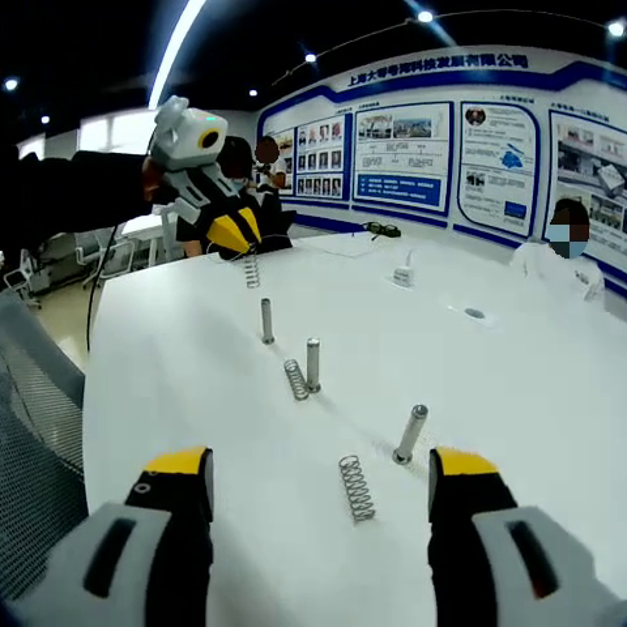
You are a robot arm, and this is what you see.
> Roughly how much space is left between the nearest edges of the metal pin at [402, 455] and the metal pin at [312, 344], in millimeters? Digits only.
101
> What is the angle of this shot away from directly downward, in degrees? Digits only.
64
